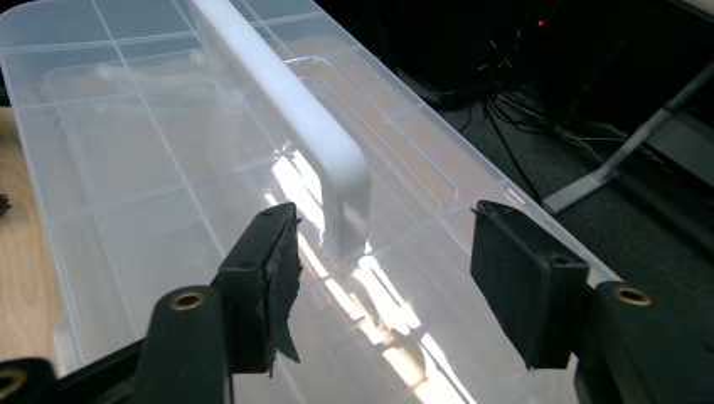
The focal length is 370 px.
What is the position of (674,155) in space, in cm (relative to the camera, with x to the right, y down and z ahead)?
(113.1, -16.4, 129.1)

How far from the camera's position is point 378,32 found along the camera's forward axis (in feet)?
4.77

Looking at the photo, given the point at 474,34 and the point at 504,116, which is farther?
the point at 504,116

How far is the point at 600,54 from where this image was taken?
4.918ft

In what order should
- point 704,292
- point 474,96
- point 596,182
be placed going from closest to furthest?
1. point 704,292
2. point 596,182
3. point 474,96

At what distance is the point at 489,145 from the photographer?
1560 mm

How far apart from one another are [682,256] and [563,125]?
2.356 feet

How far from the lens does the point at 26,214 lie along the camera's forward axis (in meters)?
0.31

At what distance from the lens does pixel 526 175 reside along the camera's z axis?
58.28 inches

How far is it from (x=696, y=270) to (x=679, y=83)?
2.423 ft

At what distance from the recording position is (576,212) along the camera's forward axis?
4.591 ft

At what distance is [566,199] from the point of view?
4.610 ft

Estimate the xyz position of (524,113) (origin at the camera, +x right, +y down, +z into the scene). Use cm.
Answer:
(80.4, -42.2, 174.3)

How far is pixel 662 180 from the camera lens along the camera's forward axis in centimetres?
161.2

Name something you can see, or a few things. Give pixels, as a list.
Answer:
- white carry handle (287, 110)

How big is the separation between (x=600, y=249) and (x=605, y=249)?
21mm

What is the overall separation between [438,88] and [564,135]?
61.6 cm

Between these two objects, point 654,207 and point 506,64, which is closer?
point 654,207
